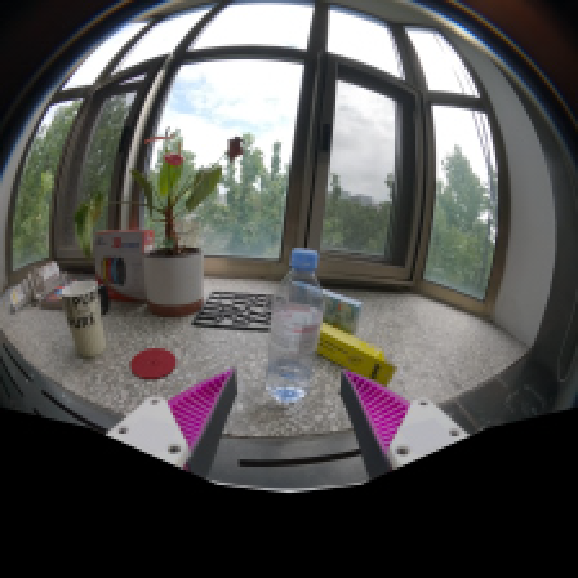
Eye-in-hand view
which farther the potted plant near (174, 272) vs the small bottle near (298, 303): the potted plant
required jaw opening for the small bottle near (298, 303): 2 inches
